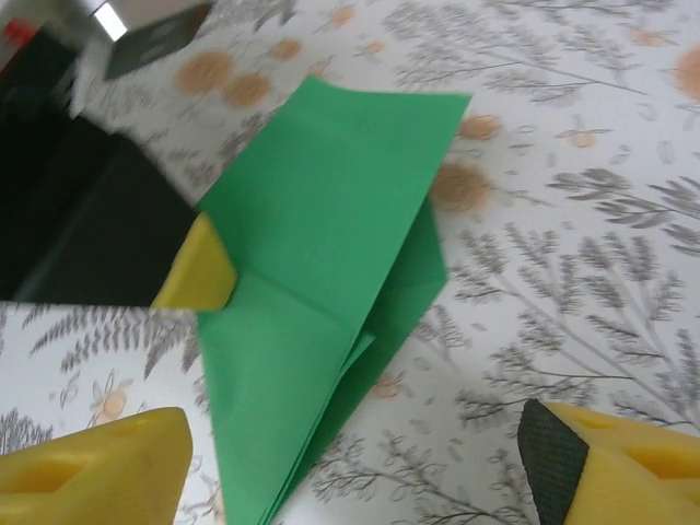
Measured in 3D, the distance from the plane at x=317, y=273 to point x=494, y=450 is 9.3 centimeters.
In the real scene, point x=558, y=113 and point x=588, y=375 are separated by 12.9 centimeters, point to point.
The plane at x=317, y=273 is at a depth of 17.4 centimeters.
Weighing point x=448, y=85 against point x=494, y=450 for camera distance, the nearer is point x=494, y=450.
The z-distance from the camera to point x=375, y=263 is 16.8 centimeters.
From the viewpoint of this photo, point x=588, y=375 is 15.6 centimeters away.
